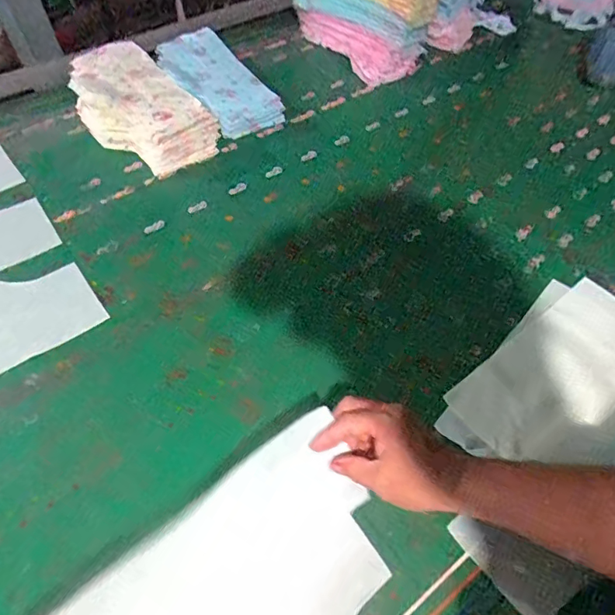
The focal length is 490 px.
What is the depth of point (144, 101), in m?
0.858
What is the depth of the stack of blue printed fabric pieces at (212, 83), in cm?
96.4
